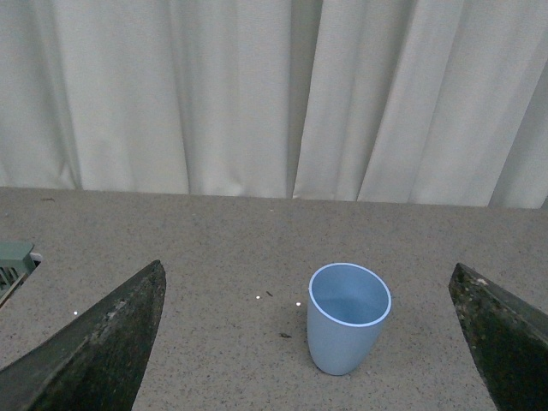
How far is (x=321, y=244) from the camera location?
0.55 metres

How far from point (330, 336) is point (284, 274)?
0.592ft

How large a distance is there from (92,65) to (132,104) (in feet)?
0.25

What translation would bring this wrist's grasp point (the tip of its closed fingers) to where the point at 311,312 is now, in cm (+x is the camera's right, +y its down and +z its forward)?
(2.5, 7.8, 22.2)

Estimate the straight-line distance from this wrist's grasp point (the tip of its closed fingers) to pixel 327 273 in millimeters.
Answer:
264

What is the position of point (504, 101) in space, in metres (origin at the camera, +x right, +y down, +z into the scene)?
(0.381, -0.180, 0.557)

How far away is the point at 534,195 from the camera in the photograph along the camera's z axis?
0.67m

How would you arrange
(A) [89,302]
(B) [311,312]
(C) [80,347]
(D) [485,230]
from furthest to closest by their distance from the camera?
(D) [485,230], (A) [89,302], (B) [311,312], (C) [80,347]

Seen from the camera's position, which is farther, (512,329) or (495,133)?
(495,133)

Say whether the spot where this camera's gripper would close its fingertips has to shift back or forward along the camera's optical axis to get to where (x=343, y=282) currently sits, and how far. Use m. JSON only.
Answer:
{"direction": "forward", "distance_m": 0.269}

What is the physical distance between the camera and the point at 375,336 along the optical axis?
320mm

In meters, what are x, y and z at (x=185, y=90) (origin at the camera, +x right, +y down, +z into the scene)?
(-0.144, -0.197, 0.557)

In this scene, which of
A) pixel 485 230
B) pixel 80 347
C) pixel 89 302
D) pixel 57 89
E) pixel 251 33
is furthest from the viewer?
pixel 485 230

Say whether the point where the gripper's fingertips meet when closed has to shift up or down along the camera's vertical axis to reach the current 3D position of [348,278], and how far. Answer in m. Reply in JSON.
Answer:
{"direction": "down", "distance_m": 0.054}

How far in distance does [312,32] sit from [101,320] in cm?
54.1

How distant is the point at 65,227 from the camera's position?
0.56 m

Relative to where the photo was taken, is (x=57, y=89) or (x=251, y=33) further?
(x=57, y=89)

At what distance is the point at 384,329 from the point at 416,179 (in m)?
0.34

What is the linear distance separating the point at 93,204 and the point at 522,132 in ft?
2.58

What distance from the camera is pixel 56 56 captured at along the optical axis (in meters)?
0.53

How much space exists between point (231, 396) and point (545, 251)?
22.13 inches

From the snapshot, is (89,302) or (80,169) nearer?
(89,302)

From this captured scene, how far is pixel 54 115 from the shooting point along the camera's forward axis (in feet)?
1.93

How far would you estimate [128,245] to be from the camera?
52.4cm

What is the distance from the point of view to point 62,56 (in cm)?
51.7

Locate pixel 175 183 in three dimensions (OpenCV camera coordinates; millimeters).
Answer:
(-185, -51, 643)

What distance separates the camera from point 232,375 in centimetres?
36.0
